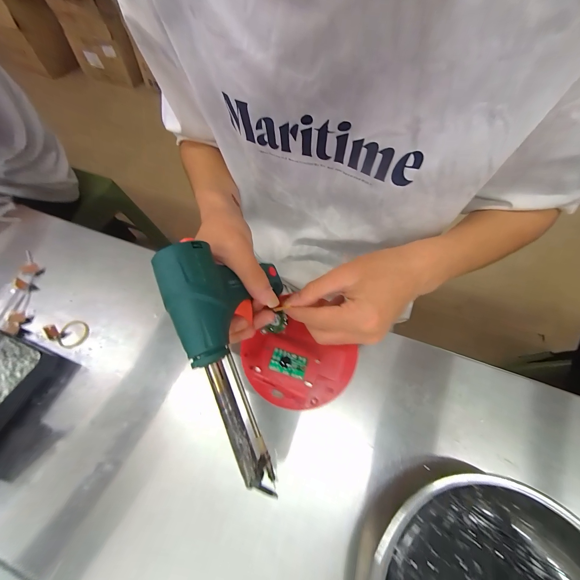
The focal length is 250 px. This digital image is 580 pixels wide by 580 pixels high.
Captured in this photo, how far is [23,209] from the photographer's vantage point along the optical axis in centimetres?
37.9

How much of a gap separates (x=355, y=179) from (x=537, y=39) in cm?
14.2

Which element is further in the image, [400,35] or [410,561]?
[410,561]

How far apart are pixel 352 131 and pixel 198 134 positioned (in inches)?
8.13

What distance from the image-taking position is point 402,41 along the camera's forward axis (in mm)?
159

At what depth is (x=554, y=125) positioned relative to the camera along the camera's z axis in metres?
0.196

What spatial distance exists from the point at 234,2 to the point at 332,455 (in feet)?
5.566

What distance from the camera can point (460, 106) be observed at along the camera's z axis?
18.3cm

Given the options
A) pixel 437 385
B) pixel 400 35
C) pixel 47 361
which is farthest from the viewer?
pixel 437 385

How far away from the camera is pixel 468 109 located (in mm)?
184

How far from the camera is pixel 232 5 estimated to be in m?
0.181

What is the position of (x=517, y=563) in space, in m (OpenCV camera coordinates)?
(0.176, 0.211, 0.192)

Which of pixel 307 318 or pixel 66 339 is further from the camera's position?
pixel 66 339

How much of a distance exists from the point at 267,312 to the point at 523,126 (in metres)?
0.240

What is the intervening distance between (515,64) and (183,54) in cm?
26.0

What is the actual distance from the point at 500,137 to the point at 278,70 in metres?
0.178

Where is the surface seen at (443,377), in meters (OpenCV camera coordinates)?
(0.914, 0.522, 1.481)

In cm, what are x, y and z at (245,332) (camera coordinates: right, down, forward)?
(-3.9, 3.7, 21.9)

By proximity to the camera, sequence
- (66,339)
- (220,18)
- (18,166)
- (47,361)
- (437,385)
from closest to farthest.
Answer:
(220,18) → (47,361) → (66,339) → (18,166) → (437,385)

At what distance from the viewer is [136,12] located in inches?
8.78

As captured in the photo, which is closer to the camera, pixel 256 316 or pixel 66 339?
pixel 256 316

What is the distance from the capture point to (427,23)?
15.0 cm

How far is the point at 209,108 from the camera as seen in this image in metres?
0.265
